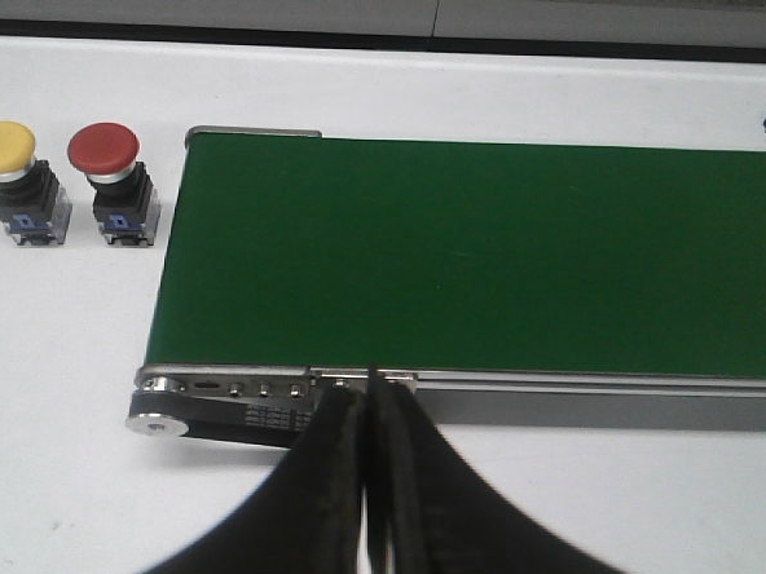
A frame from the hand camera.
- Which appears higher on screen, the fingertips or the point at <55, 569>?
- The fingertips are higher in the picture.
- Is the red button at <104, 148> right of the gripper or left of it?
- Left!
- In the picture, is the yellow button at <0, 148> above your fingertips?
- Yep.
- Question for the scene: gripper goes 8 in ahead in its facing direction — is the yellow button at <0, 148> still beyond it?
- Yep.
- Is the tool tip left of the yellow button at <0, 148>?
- Nope.
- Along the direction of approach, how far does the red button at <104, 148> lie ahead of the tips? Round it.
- Estimated 27 cm.
